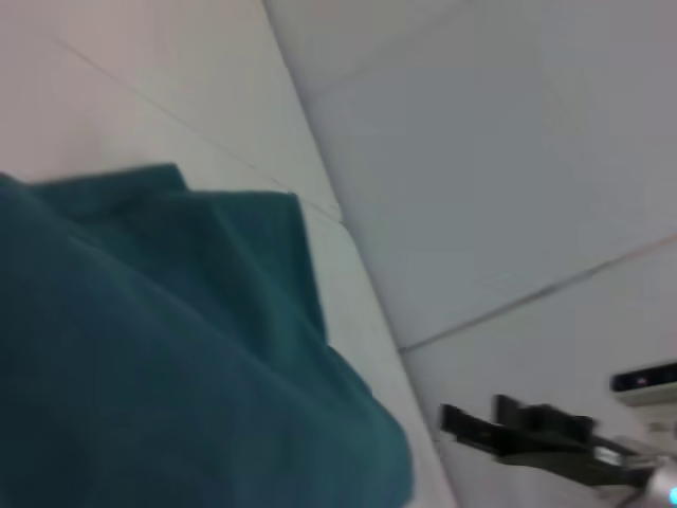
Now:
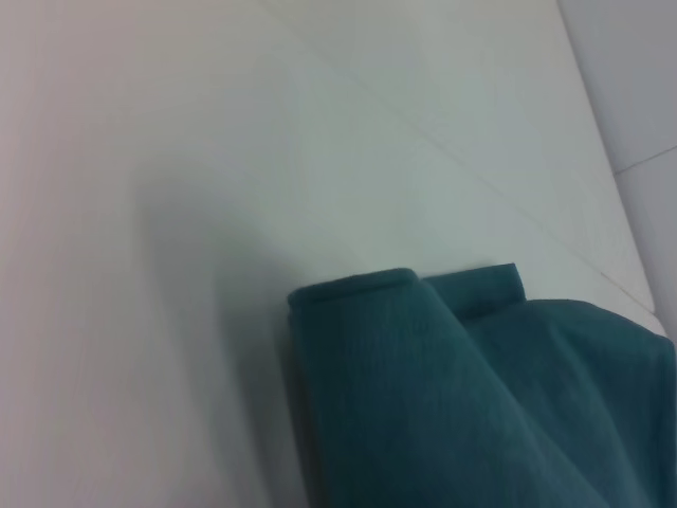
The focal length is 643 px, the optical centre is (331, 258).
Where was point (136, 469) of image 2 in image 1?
out of view
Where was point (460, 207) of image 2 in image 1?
[141, 134]
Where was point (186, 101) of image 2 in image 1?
out of view
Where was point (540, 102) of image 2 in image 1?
[222, 33]
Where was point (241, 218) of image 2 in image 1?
out of view
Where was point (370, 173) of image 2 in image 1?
[34, 101]
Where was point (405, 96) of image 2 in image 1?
[70, 25]
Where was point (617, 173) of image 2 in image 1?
[303, 100]
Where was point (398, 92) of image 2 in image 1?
[61, 20]
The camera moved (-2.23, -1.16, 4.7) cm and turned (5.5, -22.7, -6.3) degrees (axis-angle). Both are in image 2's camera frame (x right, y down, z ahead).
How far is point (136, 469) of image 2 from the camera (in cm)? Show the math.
Same point in image 1: out of view, so can't triangulate
Depth by eye ≈ 16.7 cm
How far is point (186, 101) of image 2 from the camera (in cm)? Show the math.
Same point in image 1: out of view, so can't triangulate
Depth by eye ≈ 23.6 cm
